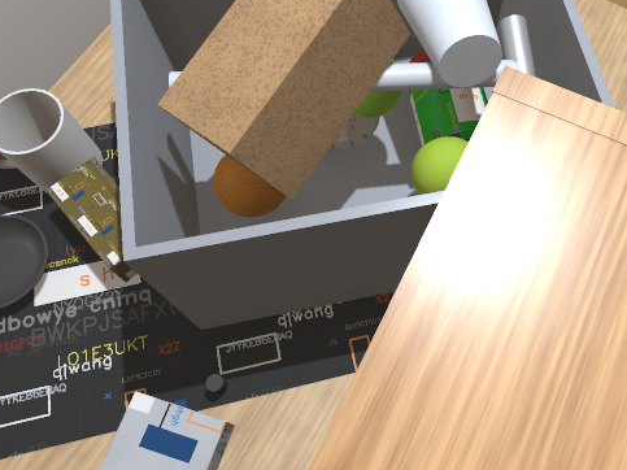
<question>Depth of the spot at (x=484, y=400) from the viewer?</question>
<answer>26.6 cm</answer>
<question>100 cm — is the mug seen at (x=29, y=130) closer than that to the camera? Reply YES or NO.</question>
<answer>YES</answer>
<question>How far is the spot at (x=410, y=9) from me, looking through this camera?</question>
<answer>61.4 cm</answer>
<question>How far are the mug seen at (x=29, y=130) and the cup seen at (x=451, y=17) from each other?</question>
<answer>48.1 cm</answer>
<question>whether the spot at (x=451, y=120) is farther from the viewer than the box seen at (x=290, y=61)
Reply YES or NO.</question>
<answer>YES</answer>
<question>Does the spot at (x=412, y=362) appear deeper in the image than the spot at (x=134, y=49)? Reply YES or NO.</question>
<answer>NO</answer>
<question>Tell me the distance from the viewpoint to the cup seen at (x=451, y=17).</question>
<answer>56.9 cm</answer>
